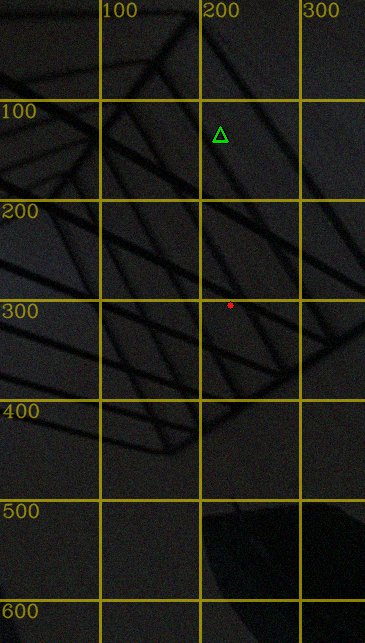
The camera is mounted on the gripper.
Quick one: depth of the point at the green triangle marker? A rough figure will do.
~30 centimeters

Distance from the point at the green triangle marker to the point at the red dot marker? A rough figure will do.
~9 centimeters

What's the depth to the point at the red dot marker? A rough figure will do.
~30 centimeters

